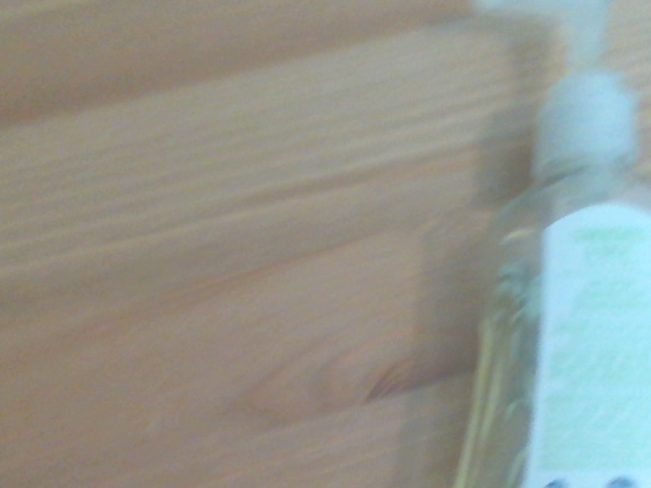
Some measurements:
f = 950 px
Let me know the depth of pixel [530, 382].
About 23.8 cm.
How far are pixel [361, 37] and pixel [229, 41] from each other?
About 4.1 cm.
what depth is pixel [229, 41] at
About 30.3 cm.
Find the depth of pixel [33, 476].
About 25.7 cm.
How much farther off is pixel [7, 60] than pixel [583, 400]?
About 7.0 cm.
